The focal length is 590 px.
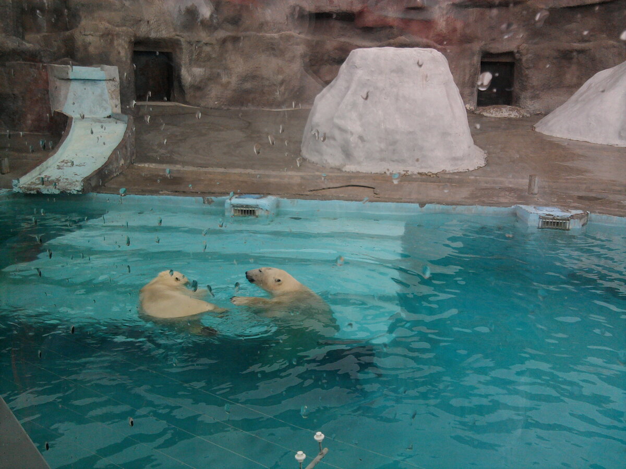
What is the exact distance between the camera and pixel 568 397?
3268mm

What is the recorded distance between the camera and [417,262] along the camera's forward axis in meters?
5.44

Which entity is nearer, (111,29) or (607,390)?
(607,390)

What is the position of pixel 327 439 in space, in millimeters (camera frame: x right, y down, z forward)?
(71, 974, 2814)

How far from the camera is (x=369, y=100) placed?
8.88 metres

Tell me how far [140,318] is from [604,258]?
4235mm

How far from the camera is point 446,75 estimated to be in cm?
920

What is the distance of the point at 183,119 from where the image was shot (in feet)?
37.1

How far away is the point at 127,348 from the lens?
140 inches

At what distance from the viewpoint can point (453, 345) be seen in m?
3.87

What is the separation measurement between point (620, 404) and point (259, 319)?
2.17m

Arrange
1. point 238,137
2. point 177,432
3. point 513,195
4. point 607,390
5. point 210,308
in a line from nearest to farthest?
point 177,432, point 607,390, point 210,308, point 513,195, point 238,137

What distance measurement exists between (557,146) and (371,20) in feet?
20.2

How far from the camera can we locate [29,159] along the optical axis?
8.70 m

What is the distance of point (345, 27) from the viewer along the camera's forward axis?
14.7 metres

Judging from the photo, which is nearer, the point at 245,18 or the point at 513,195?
the point at 513,195

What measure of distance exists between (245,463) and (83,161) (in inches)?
235

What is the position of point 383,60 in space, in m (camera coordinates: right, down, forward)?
(1.07, -2.63, 8.93)

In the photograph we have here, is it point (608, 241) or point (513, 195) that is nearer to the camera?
point (608, 241)

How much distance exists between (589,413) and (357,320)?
63.2 inches

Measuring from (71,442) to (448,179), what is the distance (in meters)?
6.70

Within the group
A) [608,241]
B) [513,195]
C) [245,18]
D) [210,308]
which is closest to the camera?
[210,308]

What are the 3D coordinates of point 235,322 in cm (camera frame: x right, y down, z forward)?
(-51, 58, 390)
